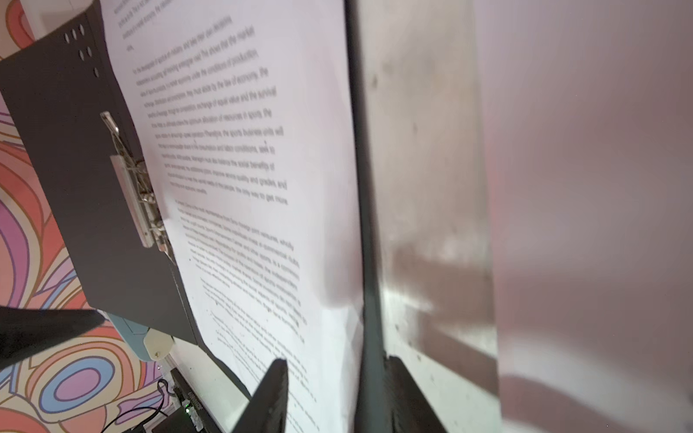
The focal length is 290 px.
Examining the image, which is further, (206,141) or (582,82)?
(206,141)

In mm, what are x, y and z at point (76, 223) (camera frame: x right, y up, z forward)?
(-338, -8, 349)

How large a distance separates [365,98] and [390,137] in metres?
0.013

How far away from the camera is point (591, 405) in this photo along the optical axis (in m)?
0.073

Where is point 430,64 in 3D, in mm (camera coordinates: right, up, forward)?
(20, 34, 69)

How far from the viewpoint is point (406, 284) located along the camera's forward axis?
9.9 centimetres

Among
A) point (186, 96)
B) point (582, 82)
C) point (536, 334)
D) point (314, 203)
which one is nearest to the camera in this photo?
point (582, 82)

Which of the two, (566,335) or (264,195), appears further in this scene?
(264,195)

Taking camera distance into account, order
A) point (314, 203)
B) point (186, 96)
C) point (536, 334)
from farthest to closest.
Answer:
point (186, 96) > point (314, 203) > point (536, 334)

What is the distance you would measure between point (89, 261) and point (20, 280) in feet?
1.001

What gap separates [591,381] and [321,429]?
0.155 metres

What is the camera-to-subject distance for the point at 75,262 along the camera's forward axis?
1.272 ft

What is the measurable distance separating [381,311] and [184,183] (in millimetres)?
168

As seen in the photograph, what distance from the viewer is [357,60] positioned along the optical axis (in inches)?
3.19

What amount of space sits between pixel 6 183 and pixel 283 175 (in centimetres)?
66.8

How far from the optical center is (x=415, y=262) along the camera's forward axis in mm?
93

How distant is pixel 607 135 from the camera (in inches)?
2.13

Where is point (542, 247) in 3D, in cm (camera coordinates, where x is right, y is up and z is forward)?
(4.4, -0.7, 6.8)

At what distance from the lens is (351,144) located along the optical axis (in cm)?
9.2

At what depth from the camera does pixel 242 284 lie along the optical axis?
0.618ft

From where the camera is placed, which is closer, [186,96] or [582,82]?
[582,82]

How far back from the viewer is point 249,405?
0.241 feet

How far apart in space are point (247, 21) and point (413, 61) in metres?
0.066
